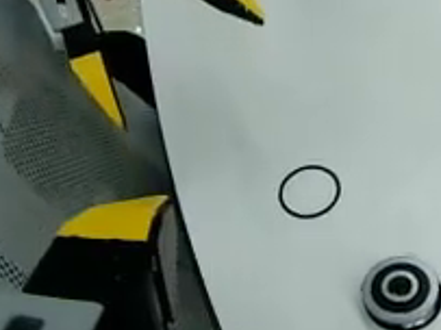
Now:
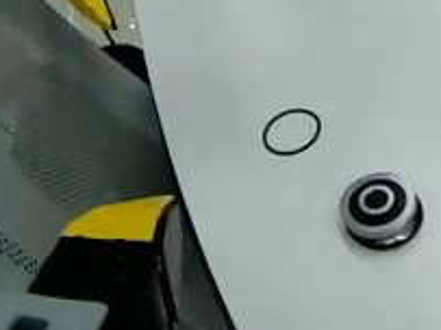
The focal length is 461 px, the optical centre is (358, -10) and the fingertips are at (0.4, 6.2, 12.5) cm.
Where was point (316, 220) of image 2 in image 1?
[333, 293]
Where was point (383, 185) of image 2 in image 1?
[406, 271]
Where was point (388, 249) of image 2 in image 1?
out of view
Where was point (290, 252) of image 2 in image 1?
[306, 325]
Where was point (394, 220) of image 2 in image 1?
[416, 308]
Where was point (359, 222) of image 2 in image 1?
[381, 307]
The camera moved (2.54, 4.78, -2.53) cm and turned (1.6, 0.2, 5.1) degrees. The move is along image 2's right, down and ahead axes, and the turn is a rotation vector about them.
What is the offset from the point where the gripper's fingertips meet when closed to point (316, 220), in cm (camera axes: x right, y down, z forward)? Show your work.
Match in image 1: (333, 293)
Lens distortion: too large to triangulate
Estimated depth ≈ 24.3 cm
Right of the camera ≈ -2.5 cm
Down from the camera ≈ 13.4 cm
Offset = (right, down, depth) - fingertips = (-2.5, 13.4, 24.3) - (0.4, 6.2, 12.5) = (-2.9, 7.2, 11.8) cm
Would the fingertips close on that exact spot? no
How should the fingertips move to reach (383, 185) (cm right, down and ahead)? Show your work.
Match in image 1: (406, 271)
Lens distortion: too large to triangulate
Estimated depth ≈ 23.5 cm
Right of the camera ≈ 1.4 cm
Down from the camera ≈ 10.6 cm
Offset = (right, down, depth) - fingertips = (1.4, 10.6, 23.5) - (0.4, 6.2, 12.5) = (1.0, 4.4, 11.0) cm
Would the fingertips close on that exact spot? no
